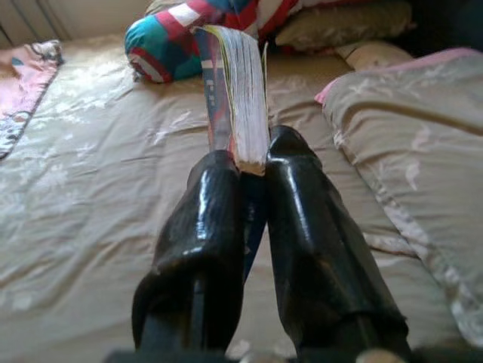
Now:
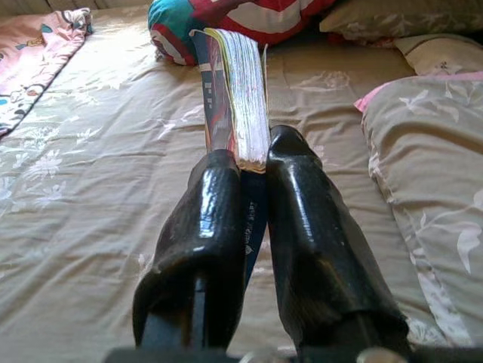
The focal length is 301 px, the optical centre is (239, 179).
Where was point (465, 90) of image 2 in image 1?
[393, 76]
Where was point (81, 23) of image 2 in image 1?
[53, 54]
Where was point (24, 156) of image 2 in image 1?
[28, 174]
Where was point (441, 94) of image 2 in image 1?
[378, 81]
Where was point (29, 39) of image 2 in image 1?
[0, 73]
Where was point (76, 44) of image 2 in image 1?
[51, 73]
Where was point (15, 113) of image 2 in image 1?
[7, 138]
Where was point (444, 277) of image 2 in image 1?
[401, 200]
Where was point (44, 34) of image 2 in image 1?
[16, 67]
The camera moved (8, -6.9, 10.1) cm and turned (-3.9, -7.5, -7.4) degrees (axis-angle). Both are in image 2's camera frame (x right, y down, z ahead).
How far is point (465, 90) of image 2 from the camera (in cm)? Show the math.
Match in image 1: (393, 76)
Lens distortion: small
Without the rotation = (393, 76) rotated by (3.9, 7.5, 7.4) degrees = (467, 69)
Shift in y = 69 - 90 = -21 px
Pixels from centre = 69 - 179 = -110 px
Depth = (focal length · move down - pixels from centre · move ahead) / shift = (301 · (-6.9) - (-110) · 10.1) / (-21) = (-2076.9 - (-1111)) / (-21) = -965.9 / (-21) = 46.0 cm
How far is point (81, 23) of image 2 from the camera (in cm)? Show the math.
Match in image 1: (53, 54)
Lens distortion: small
Without the rotation = (53, 54) rotated by (3.9, 7.5, 7.4) degrees = (116, 18)
Shift in x = 116 - 81 = 35 px
Pixels from centre = 116 - 239 = -123 px
Depth = (focal length · move right - pixels from centre · move ahead) / shift = (301 · 8 - (-123) · 10.1) / 35 = (2408 - (-1242.3)) / 35 = 3650.3 / 35 = 104.3 cm
